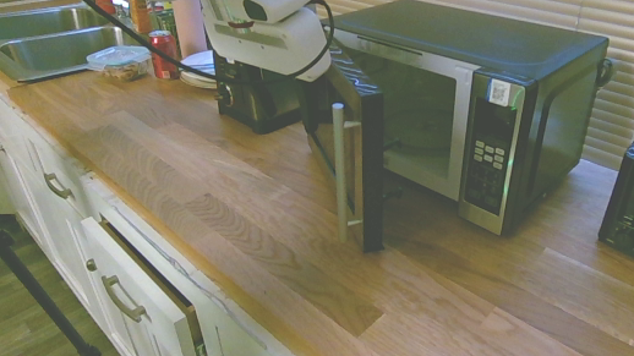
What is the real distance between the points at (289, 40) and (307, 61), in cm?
3.0
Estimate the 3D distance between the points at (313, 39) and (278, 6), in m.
0.054
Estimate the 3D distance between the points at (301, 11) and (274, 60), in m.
0.076
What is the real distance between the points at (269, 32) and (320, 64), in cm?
6.8
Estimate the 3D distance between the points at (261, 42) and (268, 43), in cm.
1.4
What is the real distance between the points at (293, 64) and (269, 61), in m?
0.045
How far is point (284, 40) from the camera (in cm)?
54.9
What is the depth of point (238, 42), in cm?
61.1
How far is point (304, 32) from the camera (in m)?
0.530
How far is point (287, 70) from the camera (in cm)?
57.9
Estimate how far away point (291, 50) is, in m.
0.547
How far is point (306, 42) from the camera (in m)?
0.533
